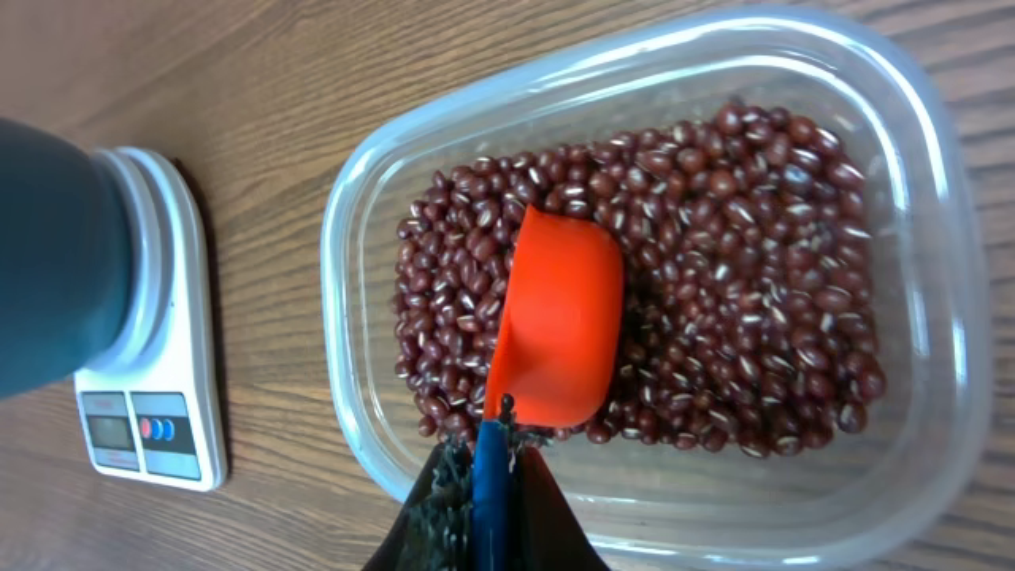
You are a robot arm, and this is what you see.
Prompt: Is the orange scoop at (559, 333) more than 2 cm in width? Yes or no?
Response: Yes.

